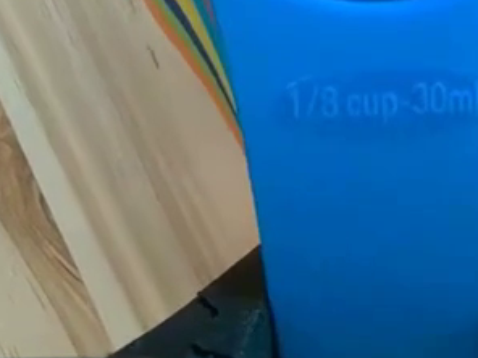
[INFO] depth reading for the blue top handle at [385, 192]: 0.068 m
[INFO] line length the spot at pixel [335, 284] to the blue top handle at [385, 192]: 0.015 m
[INFO] depth at the spot at pixel [65, 80]: 0.154 m
[INFO] the spot at pixel [470, 279] distance to camera: 0.070 m
[INFO] viewer distance to the spot at pixel [28, 263]: 0.160 m
[INFO] point-to-point distance the spot at pixel [65, 80]–the spot at pixel [467, 243]: 0.122 m
[INFO] the spot at pixel [467, 243] depth from viewpoint: 0.069 m
